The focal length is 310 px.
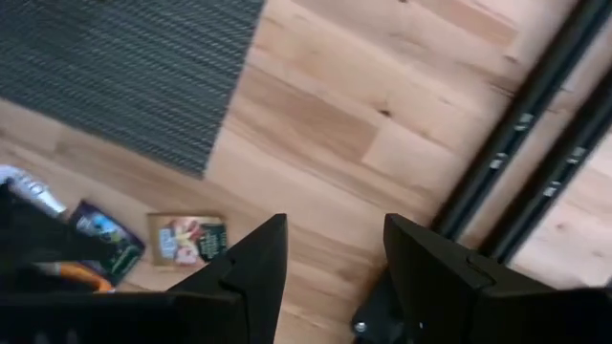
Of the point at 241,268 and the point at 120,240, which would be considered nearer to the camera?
the point at 241,268

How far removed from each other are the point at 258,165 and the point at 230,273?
8.75 inches

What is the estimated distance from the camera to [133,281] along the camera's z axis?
31.7cm

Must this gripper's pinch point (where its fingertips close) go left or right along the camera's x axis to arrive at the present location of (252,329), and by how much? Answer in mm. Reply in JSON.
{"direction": "left", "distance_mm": 23}

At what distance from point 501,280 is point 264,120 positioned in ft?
0.770

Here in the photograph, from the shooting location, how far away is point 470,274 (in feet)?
0.207

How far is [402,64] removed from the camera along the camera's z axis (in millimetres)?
257

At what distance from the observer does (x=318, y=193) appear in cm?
28.8

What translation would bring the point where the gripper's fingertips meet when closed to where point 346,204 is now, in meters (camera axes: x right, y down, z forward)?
(0.024, 0.011, 0.181)

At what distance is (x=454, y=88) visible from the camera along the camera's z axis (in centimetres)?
26.1

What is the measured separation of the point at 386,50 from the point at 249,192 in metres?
0.173

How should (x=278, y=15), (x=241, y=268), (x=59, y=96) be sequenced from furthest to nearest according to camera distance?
1. (x=59, y=96)
2. (x=278, y=15)
3. (x=241, y=268)

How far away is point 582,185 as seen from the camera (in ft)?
0.913

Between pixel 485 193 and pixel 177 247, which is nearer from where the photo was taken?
pixel 485 193

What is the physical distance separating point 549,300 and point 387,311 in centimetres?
27.6

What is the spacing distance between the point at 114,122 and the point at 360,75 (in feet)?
0.727

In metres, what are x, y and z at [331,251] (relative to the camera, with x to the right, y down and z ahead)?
(0.021, 0.078, 0.303)

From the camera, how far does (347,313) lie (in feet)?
1.053

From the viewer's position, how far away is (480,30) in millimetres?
249

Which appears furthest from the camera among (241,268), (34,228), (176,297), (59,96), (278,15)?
(34,228)

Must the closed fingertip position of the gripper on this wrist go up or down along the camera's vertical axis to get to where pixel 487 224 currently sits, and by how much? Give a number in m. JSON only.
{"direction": "down", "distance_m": 0.029}

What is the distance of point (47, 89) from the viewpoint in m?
0.269

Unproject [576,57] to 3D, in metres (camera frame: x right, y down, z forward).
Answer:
(0.205, -0.088, 0.237)

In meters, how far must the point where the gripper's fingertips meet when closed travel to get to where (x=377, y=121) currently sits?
0.179

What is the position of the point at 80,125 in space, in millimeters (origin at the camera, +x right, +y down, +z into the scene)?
(-206, -42, 277)

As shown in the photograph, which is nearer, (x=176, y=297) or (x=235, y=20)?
(x=176, y=297)

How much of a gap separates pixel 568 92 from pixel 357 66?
0.581 ft
